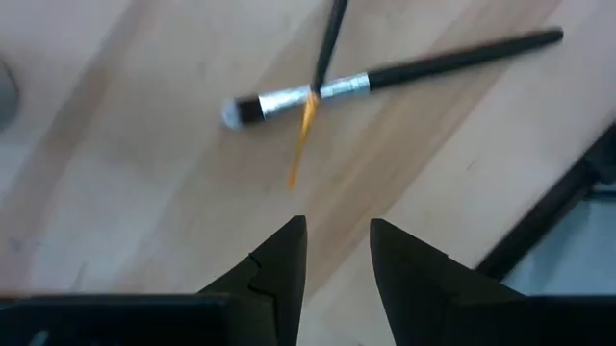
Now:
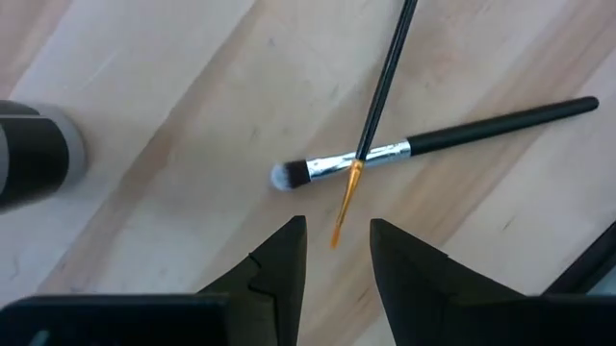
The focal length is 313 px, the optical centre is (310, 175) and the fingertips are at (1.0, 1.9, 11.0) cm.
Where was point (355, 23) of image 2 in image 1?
out of view
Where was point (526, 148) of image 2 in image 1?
[493, 84]
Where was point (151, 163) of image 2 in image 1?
[86, 102]
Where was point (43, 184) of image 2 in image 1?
out of view
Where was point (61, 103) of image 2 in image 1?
out of view
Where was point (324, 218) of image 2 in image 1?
[281, 157]
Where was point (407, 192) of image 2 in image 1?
[367, 132]
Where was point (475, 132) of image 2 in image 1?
[439, 65]
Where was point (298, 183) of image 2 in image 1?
[251, 122]
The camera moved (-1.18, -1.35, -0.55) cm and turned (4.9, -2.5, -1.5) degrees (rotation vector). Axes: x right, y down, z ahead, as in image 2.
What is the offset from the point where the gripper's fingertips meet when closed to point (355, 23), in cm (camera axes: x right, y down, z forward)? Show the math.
In image 1: out of view, so can't triangulate
Estimated depth ≈ 11.4 cm
Right of the camera = (x - centre x) * depth / focal length = (355 - 310) * 11.4 / 313 = 1.6 cm
Down from the camera = (y - centre y) * depth / focal length = (23 - 175) * 11.4 / 313 = -5.5 cm
Offset = (right, down, depth) - fingertips = (1.6, -5.5, 11.4) - (1.0, 1.9, 11.0) = (0.6, -7.4, 0.4) cm
Between the fingers? no
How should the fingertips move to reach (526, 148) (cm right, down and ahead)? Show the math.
In image 1: (493, 84)
Lens distortion: small
Without the rotation = (493, 84) rotated by (-4.9, 2.5, 1.5) degrees = (510, 115)
Disparity in y = 115 - 148 = -33 px
Pixels from centre = 115 - 175 = -60 px
Depth = (focal length * move down - pixels from centre * move ahead) / disparity = (313 * (-1.35) - (-60) * (-0.55)) / (-33) = (-422.55 - 33) / (-33) = -455.55 / (-33) = 13.8 cm
Right of the camera ≈ 9.7 cm
Down from the camera ≈ -1.2 cm
Offset = (right, down, depth) - fingertips = (9.7, -1.2, 13.8) - (1.0, 1.9, 11.0) = (8.7, -3.1, 2.8) cm
Between the fingers? no
